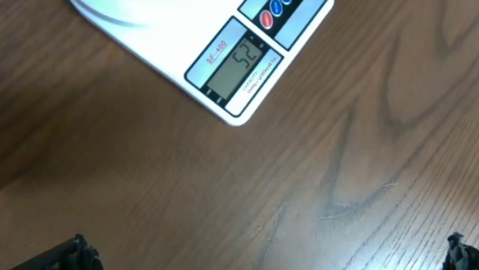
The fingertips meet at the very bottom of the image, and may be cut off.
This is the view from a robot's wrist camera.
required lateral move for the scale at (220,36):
Left.
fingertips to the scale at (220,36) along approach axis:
24.0cm.
